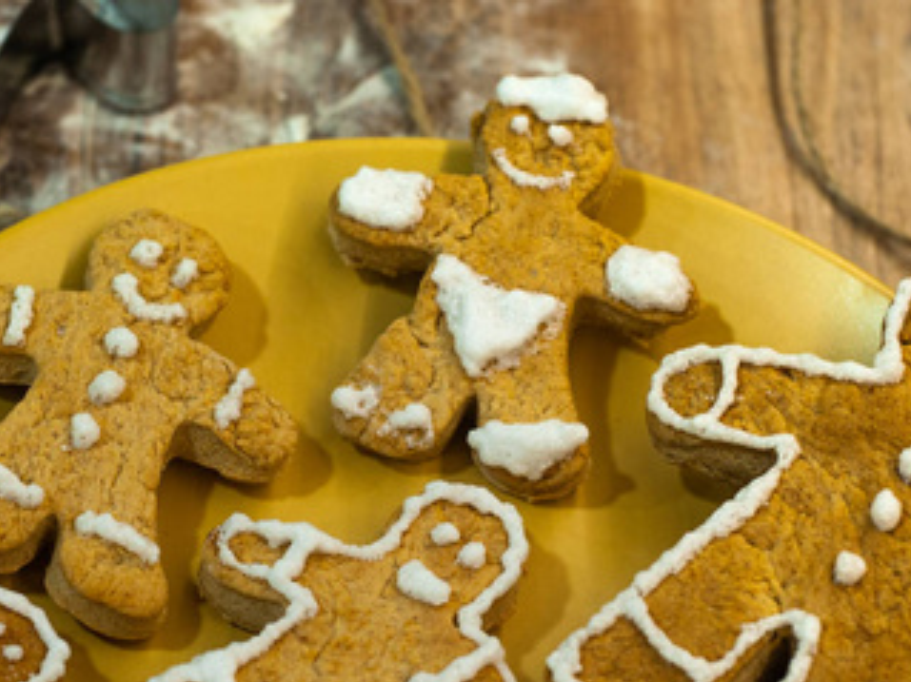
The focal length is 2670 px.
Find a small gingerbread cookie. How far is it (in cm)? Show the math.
Position in the image: (92, 418)
Endpoints: (12, 572), (184, 224)
Size in pixels = sqrt((184 - 12)^2 + (572 - 224)^2) = 388 px
Physical size ≈ 7.6 cm
Depth = focal length * physical size / size in pixels = 2670 * 7.6 / 388 = 52.3 cm
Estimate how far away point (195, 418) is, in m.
0.523
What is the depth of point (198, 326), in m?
0.543
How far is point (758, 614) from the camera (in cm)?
49.7
